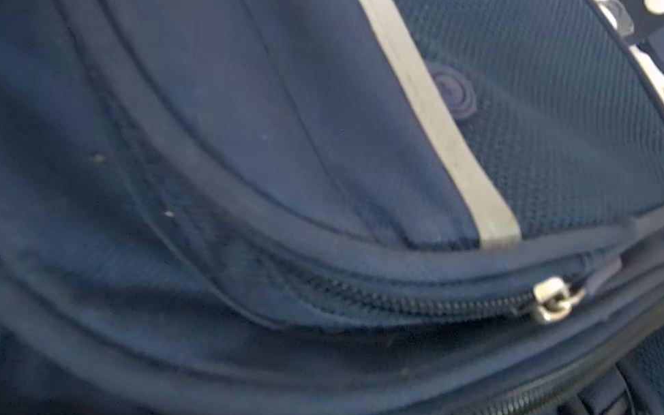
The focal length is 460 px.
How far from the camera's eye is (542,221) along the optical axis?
0.086m

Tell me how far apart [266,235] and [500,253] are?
0.132ft

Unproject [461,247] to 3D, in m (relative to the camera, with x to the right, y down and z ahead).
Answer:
(0.023, 0.007, 0.078)

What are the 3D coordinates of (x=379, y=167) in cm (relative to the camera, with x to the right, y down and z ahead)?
(0.9, -0.7, 8.2)

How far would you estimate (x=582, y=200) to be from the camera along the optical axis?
95mm

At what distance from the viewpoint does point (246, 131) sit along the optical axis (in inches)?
3.22

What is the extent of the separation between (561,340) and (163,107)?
8.5 centimetres

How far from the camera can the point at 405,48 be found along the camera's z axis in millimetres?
96

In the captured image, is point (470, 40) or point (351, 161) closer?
point (351, 161)

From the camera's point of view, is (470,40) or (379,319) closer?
(379,319)

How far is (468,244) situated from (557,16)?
11.1 centimetres

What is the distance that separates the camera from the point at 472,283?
77mm

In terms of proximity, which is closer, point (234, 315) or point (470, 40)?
point (234, 315)

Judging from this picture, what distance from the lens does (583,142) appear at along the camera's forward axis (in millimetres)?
118

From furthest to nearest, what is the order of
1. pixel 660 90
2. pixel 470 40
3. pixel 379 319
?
pixel 660 90 > pixel 470 40 > pixel 379 319

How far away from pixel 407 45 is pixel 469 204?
0.036 m

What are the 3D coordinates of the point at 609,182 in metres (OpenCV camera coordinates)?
(0.072, -0.006, 0.106)

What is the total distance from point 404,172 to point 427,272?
1.8 centimetres

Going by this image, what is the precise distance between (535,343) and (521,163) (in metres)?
0.036

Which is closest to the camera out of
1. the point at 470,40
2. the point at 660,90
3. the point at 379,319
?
the point at 379,319

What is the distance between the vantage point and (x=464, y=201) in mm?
80

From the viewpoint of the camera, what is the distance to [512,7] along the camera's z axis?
0.464 feet

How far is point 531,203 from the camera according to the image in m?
0.088
